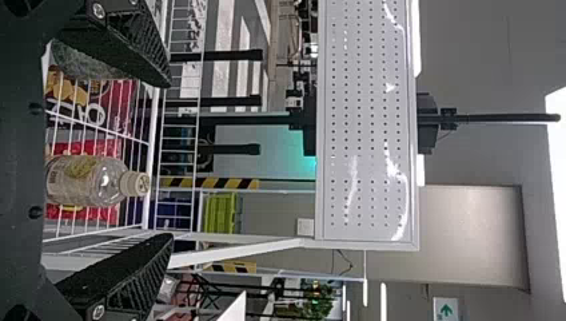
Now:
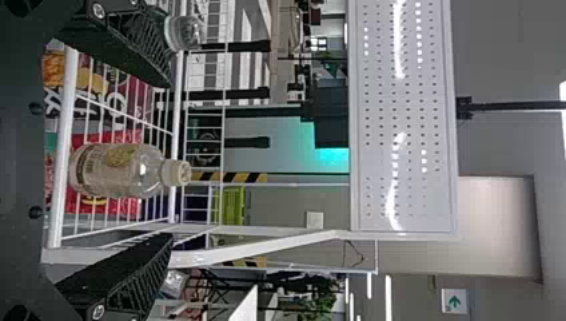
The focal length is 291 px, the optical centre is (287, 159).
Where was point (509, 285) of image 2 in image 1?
[498, 295]
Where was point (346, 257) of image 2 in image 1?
[335, 264]
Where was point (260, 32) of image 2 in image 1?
[260, 38]
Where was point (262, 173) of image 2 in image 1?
[254, 179]
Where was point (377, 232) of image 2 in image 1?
[339, 241]
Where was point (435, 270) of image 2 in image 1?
[425, 279]
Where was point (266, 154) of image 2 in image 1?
[257, 161]
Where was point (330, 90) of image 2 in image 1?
hidden
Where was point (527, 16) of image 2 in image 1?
[516, 30]
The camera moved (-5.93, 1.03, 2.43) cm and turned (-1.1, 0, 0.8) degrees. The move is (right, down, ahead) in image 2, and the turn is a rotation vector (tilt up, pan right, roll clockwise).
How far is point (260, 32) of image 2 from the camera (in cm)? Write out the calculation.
In image 1: (260, 38)
Lens distortion: small
Without the rotation = (260, 38) rotated by (1.1, 0, -0.8) degrees = (258, 32)
Disparity in x = 258 - 260 = -2 px, too small to triangulate
Depth by eye ~ 554.2 cm
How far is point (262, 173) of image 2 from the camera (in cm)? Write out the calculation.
In image 1: (254, 179)
Lens distortion: small
Without the rotation = (254, 179) rotated by (1.1, 0, -0.8) degrees = (254, 174)
Disparity in x = 254 - 262 = -8 px, too small to triangulate
Depth by eye ~ 220.1 cm
